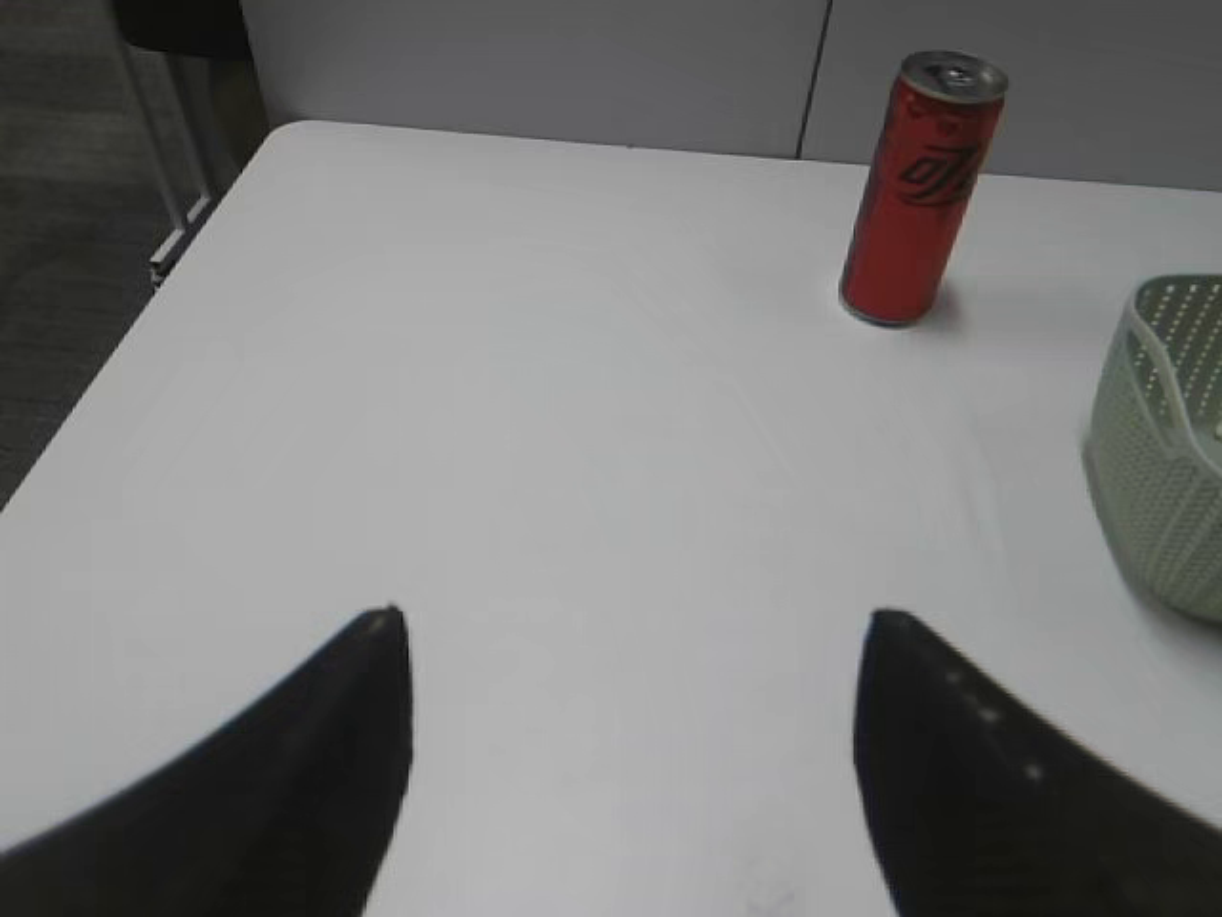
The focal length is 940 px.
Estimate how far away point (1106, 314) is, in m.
0.563
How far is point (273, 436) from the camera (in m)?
0.454
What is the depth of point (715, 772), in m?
0.348
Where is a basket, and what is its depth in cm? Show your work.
Position in the image: (1156, 434)
Edge pixels: (1154, 279), (1154, 595)
Size in the image = 595 - 279 = 316 px
Actual size ≈ 14.0 cm
Distance from the camera = focal length · actual size / size in the image = 940 · 14.0 / 316 = 41.6 cm
